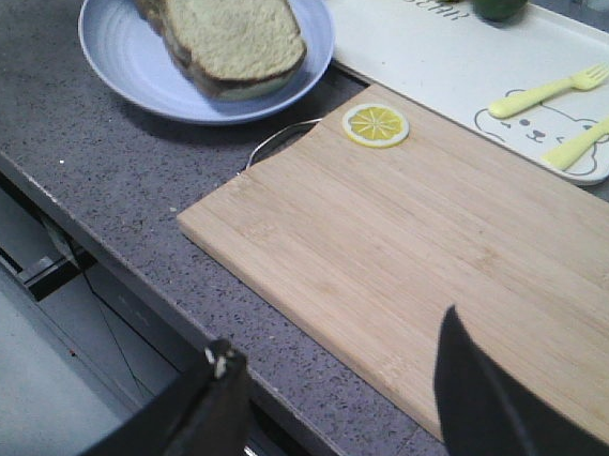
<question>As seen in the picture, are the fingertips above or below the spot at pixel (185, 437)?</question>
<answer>Above.</answer>
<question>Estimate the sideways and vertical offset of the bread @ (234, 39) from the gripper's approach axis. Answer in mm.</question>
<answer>Left 88 millimetres; up 64 millimetres.</answer>
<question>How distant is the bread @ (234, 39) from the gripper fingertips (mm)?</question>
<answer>Roughly 412 millimetres.</answer>
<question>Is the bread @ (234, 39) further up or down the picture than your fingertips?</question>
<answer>Up.</answer>
